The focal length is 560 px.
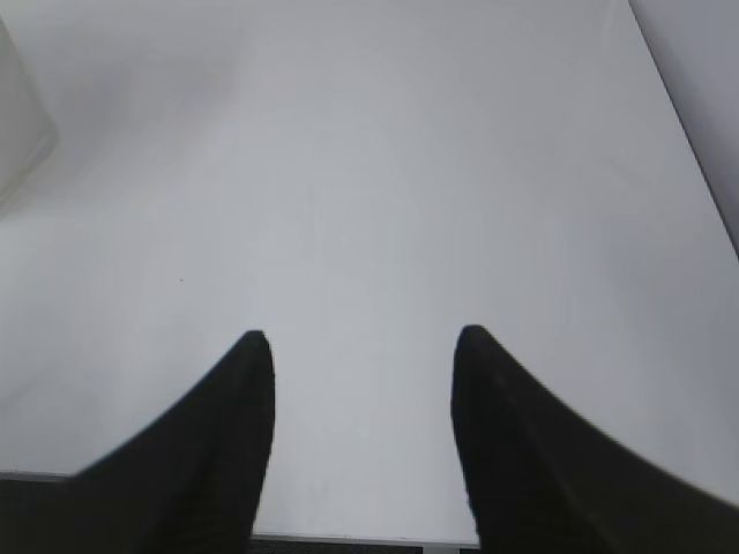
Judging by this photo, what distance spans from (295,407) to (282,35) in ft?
1.20

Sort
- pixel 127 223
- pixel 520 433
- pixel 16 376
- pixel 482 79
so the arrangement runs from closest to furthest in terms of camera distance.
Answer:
pixel 520 433 < pixel 16 376 < pixel 127 223 < pixel 482 79

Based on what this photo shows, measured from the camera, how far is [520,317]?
383 millimetres

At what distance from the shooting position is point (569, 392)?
13.99 inches

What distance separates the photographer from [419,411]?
13.53 inches

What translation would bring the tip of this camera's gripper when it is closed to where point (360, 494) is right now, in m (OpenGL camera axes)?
(-0.005, -0.107, -0.195)

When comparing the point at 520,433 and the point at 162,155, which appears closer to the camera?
the point at 520,433

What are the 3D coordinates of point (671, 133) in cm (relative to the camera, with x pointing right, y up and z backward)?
(25.7, 10.6, -49.1)

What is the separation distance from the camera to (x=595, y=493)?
6.5 centimetres

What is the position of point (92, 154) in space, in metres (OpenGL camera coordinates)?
(-0.220, 0.080, -0.449)

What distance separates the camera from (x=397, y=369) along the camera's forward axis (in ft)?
1.18

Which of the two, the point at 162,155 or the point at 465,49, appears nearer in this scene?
the point at 162,155

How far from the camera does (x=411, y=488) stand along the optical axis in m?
0.32

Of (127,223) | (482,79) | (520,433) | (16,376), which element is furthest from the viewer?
(482,79)

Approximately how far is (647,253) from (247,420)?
0.39m

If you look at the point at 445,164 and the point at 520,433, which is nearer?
the point at 520,433

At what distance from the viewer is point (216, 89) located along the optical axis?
0.50m

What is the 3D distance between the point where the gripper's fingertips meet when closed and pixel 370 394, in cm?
23.5

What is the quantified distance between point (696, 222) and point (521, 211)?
134 mm

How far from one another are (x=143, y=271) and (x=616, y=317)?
0.32m

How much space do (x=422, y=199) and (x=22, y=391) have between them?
0.29 meters

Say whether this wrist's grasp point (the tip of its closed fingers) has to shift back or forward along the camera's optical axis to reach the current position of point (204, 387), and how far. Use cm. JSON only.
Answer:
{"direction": "back", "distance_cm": 2.8}

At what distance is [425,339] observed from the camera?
0.37 metres

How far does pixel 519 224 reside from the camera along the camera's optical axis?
16.83 inches

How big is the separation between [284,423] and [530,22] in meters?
0.46

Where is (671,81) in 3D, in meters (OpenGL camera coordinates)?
(0.296, 0.173, -0.565)

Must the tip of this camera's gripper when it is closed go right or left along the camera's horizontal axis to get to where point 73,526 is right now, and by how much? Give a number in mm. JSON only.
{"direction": "left", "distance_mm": 30}
